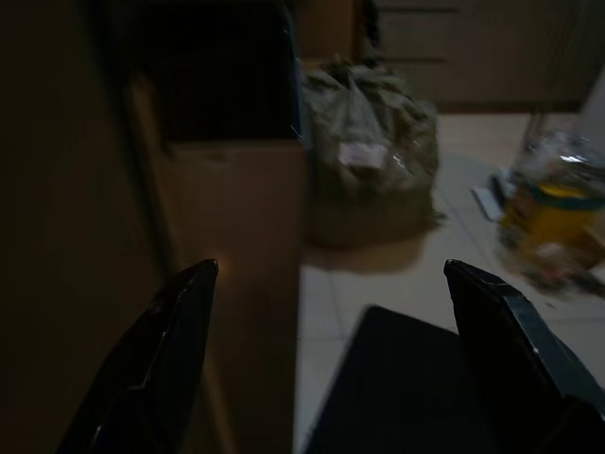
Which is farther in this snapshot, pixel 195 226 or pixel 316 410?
pixel 316 410

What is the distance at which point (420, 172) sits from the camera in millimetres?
1130

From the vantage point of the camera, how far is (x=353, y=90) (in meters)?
1.161

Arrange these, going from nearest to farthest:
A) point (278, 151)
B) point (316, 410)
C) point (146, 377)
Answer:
point (146, 377), point (278, 151), point (316, 410)

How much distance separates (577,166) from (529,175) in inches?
4.79

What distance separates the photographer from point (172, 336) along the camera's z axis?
7.6 cm

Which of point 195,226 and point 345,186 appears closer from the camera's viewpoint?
point 195,226

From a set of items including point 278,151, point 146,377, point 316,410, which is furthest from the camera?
point 316,410

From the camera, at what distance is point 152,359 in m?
0.070

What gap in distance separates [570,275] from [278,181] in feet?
4.487

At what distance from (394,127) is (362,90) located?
166mm

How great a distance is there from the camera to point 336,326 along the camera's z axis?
104.3 centimetres

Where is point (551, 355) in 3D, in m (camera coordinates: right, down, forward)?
(0.045, 0.023, 0.069)

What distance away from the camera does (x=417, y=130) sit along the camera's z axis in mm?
1133

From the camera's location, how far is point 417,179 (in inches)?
44.16

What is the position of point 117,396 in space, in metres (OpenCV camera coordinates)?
(-0.033, 0.029, 0.065)

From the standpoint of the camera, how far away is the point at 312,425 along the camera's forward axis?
0.861 metres

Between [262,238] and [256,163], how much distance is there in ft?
0.104

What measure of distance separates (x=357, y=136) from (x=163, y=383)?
3.528ft

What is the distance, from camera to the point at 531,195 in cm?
119.9

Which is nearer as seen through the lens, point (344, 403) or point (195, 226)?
point (195, 226)

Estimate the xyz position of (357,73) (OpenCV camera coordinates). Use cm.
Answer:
(16.4, -49.1, 119.5)

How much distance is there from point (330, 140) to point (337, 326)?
520mm
